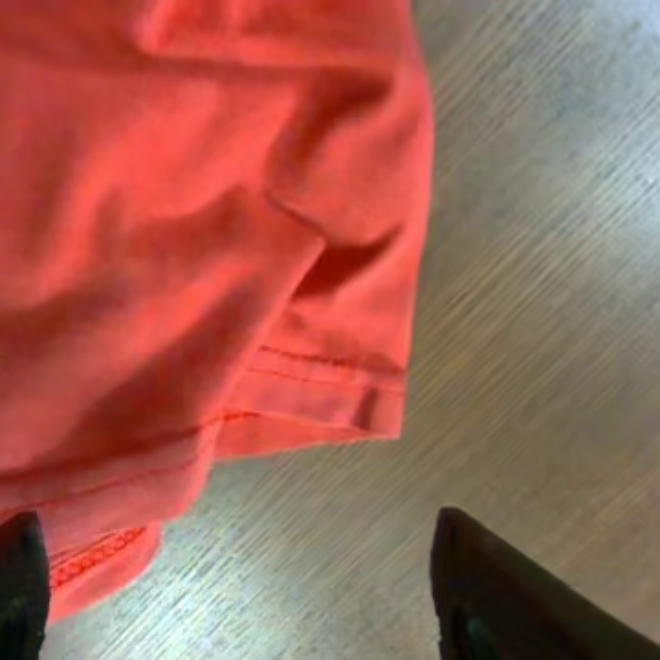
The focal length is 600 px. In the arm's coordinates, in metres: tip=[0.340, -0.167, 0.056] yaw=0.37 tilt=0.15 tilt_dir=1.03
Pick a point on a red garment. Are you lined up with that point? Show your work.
Red garment: pixel (41, 217)
Where the gripper would land: (211, 369)
Error right in the image ≈ -0.039 m
Error up in the image ≈ 0.041 m
Image right, in the arm's axes = (cos(yaw), sin(yaw)) = (cos(0.37), sin(0.37)) = (0.932, 0.362)
Image up, in the arm's axes = (-sin(yaw), cos(yaw)) = (-0.362, 0.932)
Move = error right × image right + error up × image up = -0.039 × (0.932, 0.362) + 0.041 × (-0.362, 0.932) = (-0.051, 0.024) m
Target = tip + move = (0.340, -0.167) + (-0.051, 0.024) = (0.289, -0.143) m
Distance to move = √((-0.051)² + 0.024²) = 0.056 m
Lined up (within 0.02 m)? 0.056 ≥ 0.02, so no
